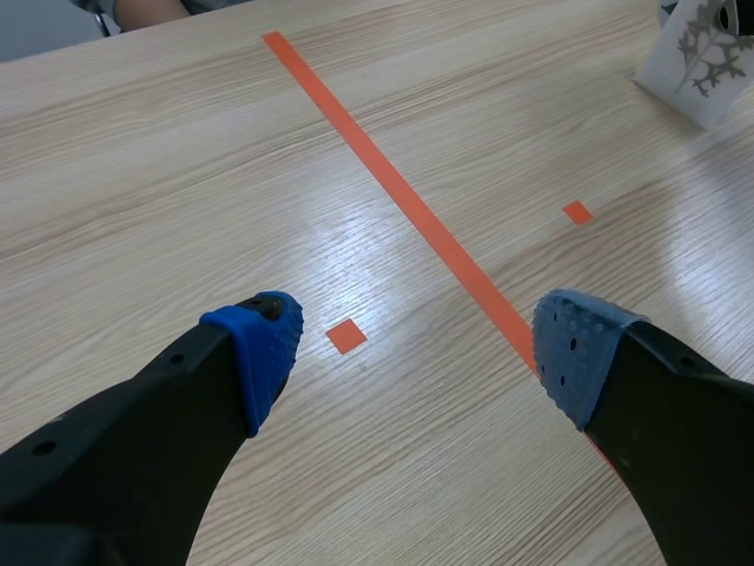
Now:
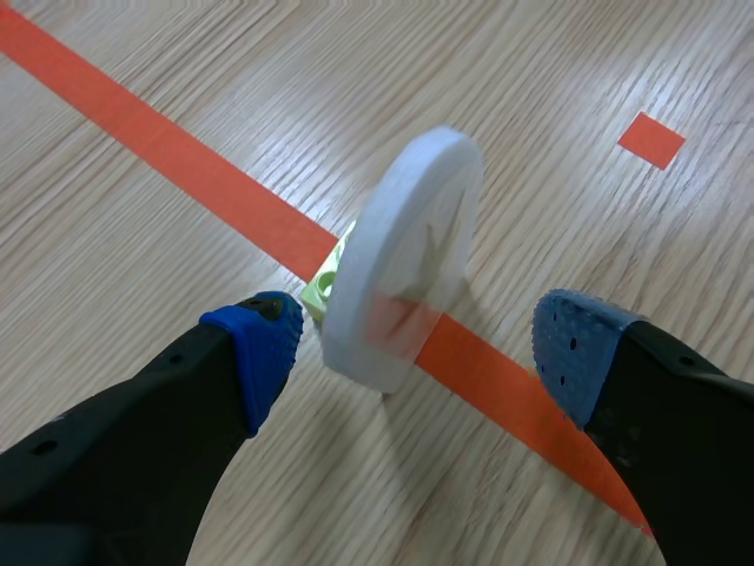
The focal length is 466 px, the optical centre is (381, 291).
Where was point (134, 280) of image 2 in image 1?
[326, 179]
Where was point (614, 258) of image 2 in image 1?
[541, 241]
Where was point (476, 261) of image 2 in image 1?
[480, 222]
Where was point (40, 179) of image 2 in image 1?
[295, 126]
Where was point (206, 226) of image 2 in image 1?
[365, 170]
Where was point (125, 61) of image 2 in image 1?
[348, 91]
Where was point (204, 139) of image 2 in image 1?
[375, 135]
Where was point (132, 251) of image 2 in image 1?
[329, 168]
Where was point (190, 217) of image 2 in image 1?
[359, 164]
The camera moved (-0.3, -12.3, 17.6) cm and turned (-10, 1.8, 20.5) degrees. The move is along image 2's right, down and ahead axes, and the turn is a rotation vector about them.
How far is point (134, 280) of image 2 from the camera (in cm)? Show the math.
Match in image 1: (326, 179)
Lens distortion: small
Corrected for the turn = (326, 179) rotated by (10, -1.8, -20.5) degrees = (255, 121)
Parallax in y = 121 - 280 = -159 px
Pixels from centre = 121 - 291 = -170 px
Depth = (focal length * move down - pixels from centre * move ahead) / parallax = (466 * (-12.3) - (-170) * 17.6) / (-159) = (-5731.8 - (-2992)) / (-159) = -2739.8 / (-159) = 17.2 cm
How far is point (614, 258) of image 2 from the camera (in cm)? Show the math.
Match in image 1: (541, 241)
Lens distortion: small
Corrected for the turn = (541, 241) rotated by (10, -1.8, -20.5) degrees = (489, 106)
Parallax in y = 106 - 258 = -152 px
Pixels from centre = 106 - 291 = -185 px
Depth = (focal length * move down - pixels from centre * move ahead) / parallax = (466 * (-12.3) - (-185) * 17.6) / (-152) = (-5731.8 - (-3256)) / (-152) = -2475.8 / (-152) = 16.3 cm
